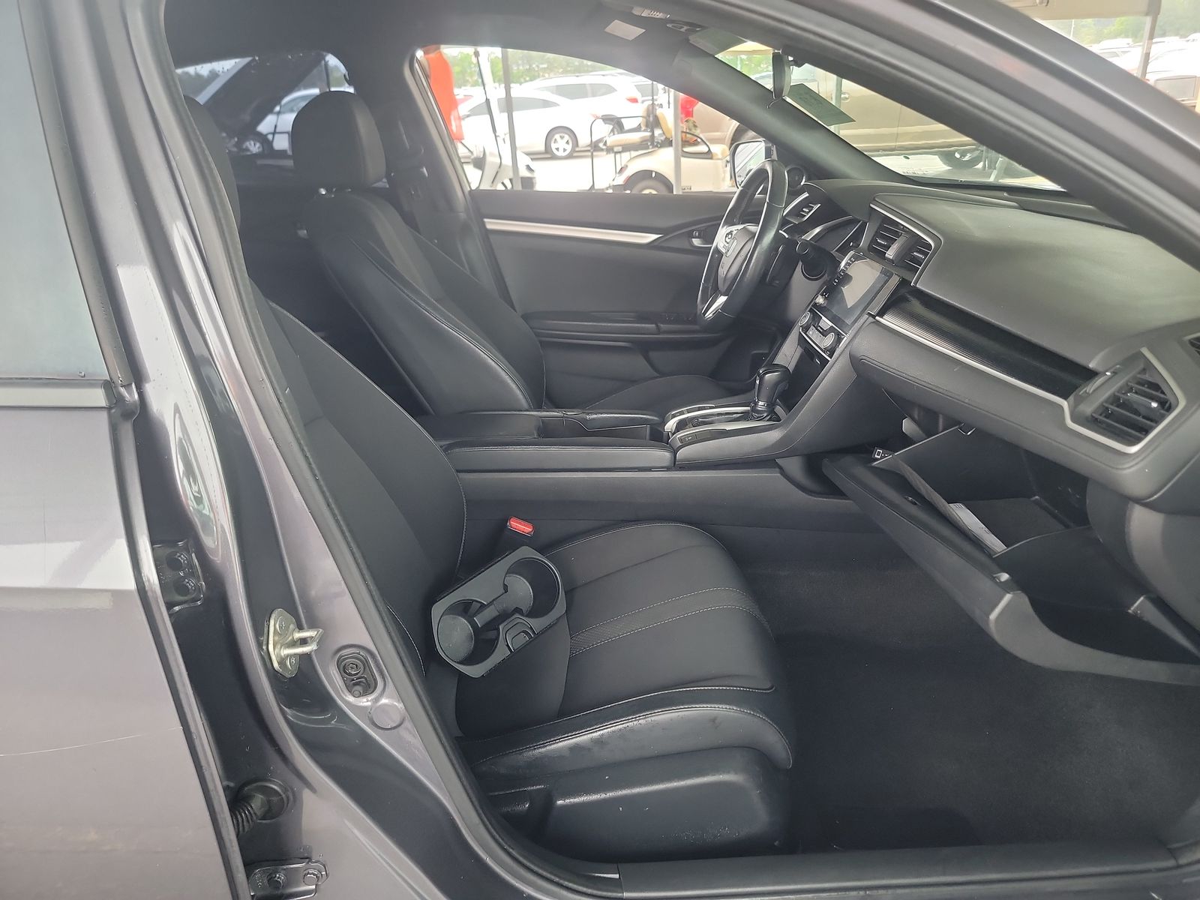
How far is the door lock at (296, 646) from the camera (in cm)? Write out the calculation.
Edge pixels: (311, 628), (284, 678)
True size ≈ 4.6 cm
Size in the image = √((311 - 284)² + (678 - 628)²) = 57 px
Focal length ≈ 830 px
Distance = focal length × true size / size in the image = 830 × 4.6 / 57 = 67.0 cm
